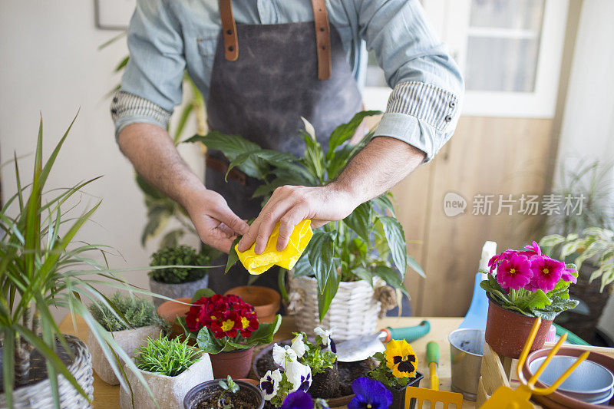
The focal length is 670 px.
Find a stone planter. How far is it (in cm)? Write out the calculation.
Location: (164, 387)
Edge pixels: (120, 401), (212, 371)
Size in pixels = √((212 - 120)² + (401 - 371)²) = 97 px
True size ≈ 16.0 cm
Distance = focal length × true size / size in pixels = 670 × 16.0 / 97 = 110.5 cm
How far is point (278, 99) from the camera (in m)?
1.72
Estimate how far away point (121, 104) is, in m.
1.67
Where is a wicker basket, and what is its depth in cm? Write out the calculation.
Location: (341, 311)
Edge pixels: (290, 299), (378, 314)
Size in pixels = √((378 - 290)² + (314 - 299)²) = 89 px
True size ≈ 18.6 cm
Distance = focal length × true size / size in pixels = 670 × 18.6 / 89 = 140.0 cm
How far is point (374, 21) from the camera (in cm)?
154.3
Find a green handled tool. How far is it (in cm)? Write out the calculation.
Location: (377, 341)
Edge pixels: (337, 354), (430, 325)
Size in pixels = √((430 - 337)² + (354 - 325)²) = 97 px
True size ≈ 19.7 cm
Distance = focal length × true size / size in pixels = 670 × 19.7 / 97 = 136.1 cm
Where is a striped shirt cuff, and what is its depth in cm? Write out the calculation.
Location: (420, 116)
Edge pixels: (384, 113), (457, 119)
Size in pixels = √((457 - 384)² + (119 - 113)²) = 73 px
True size ≈ 15.3 cm
Distance = focal length × true size / size in pixels = 670 × 15.3 / 73 = 140.4 cm
